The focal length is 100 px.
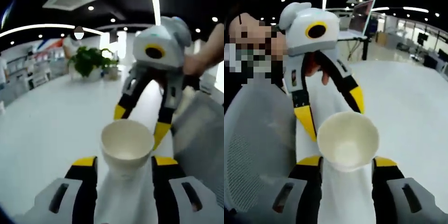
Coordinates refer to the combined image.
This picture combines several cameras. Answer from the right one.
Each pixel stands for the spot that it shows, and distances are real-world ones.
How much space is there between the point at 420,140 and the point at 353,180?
8.27 inches

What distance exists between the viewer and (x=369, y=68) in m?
0.447

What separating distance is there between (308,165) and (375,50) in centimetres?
438.6

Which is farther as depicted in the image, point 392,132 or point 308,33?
point 392,132

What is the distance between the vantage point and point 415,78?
0.403 metres

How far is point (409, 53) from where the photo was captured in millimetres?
3133

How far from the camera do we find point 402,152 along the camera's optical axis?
0.184m

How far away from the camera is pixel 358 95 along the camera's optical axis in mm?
141

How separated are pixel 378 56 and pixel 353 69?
10.500 ft

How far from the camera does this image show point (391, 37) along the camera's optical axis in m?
3.028

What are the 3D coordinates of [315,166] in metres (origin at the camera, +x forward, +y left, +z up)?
(0.082, 0.021, -0.051)

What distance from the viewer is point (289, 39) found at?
0.093 m

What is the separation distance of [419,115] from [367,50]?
22.87 inches

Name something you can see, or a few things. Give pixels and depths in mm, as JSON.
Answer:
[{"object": "cup", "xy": [348, 139], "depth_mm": 142}]

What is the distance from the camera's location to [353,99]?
0.142 metres

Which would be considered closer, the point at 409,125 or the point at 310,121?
the point at 310,121

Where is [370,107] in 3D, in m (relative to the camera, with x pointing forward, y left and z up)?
(0.282, -0.101, 0.013)

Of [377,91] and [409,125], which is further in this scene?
[377,91]
